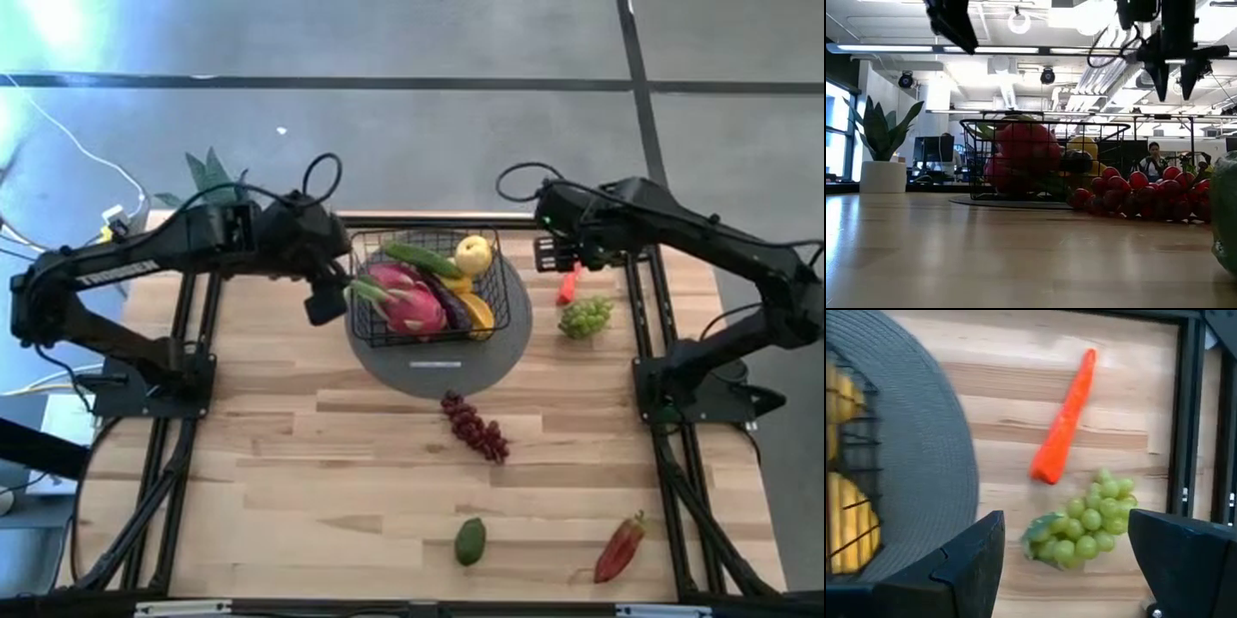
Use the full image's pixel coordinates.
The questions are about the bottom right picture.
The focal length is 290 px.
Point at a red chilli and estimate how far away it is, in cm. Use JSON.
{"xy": [1063, 416], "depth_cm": 29.6}
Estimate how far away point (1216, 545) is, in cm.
6.4
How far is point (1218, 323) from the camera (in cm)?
31.2
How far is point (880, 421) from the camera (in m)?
0.289
